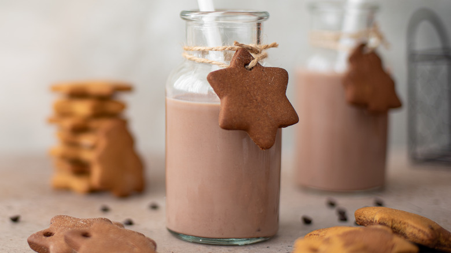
[INFO] grip width for the glass milk bottle @ (213,153): 68 mm
[INFO] the brown star cookie @ (253,99) real width: 47 mm
[INFO] object length the glass milk bottle @ (213,153): 137 mm
[INFO] camera depth of the jute twine @ (236,47): 470 mm
[INFO] range the glass milk bottle @ (213,153) to the brown star cookie @ (253,99): 41 mm
[INFO] the brown star cookie @ (253,99) z distance from camera: 461 mm
